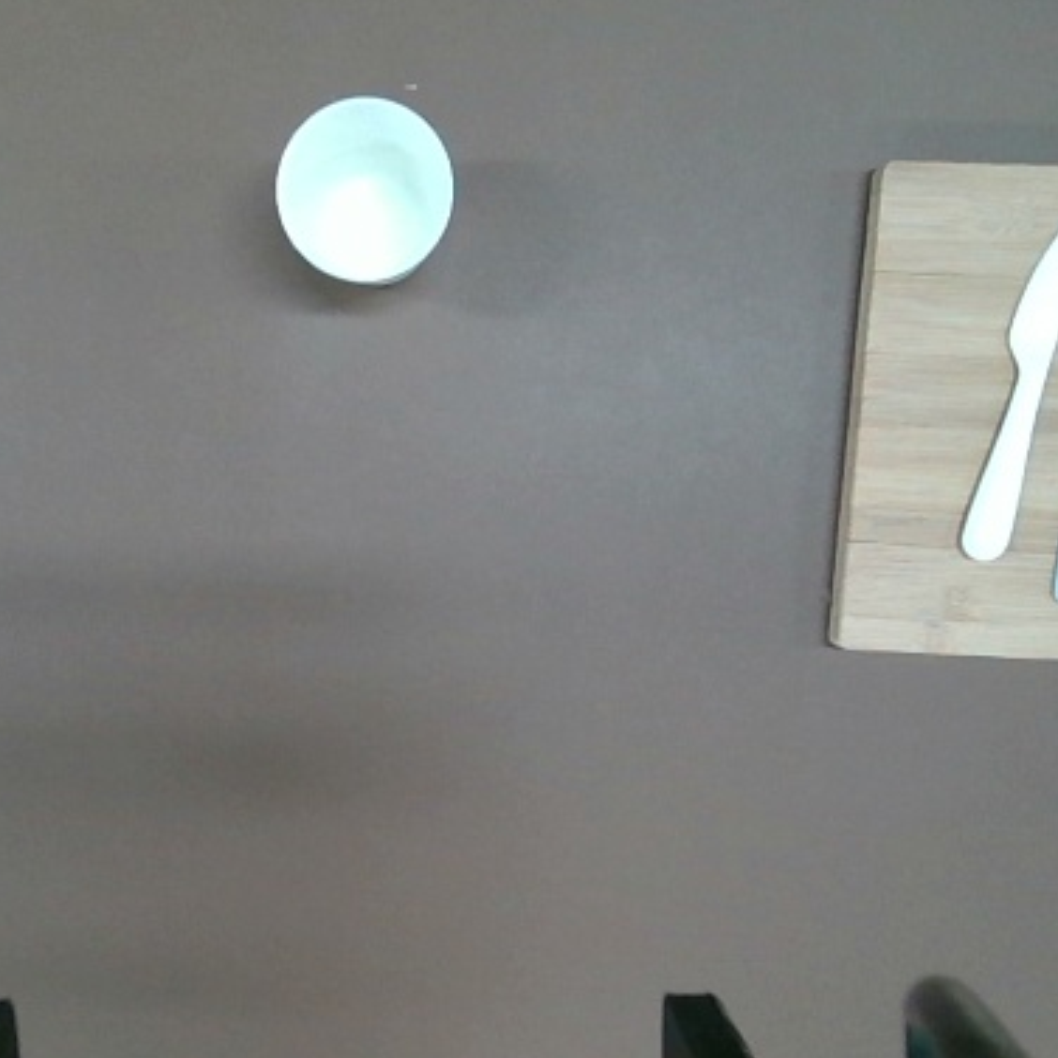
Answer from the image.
**Planning a pinch grasp: is the cup located at (x=364, y=187) narrower than the 10 cm finger gap? Return a boolean.**
True

**I'd like the distance from the camera to the cup located at (x=364, y=187). (in centimetres)**
54.0 cm.

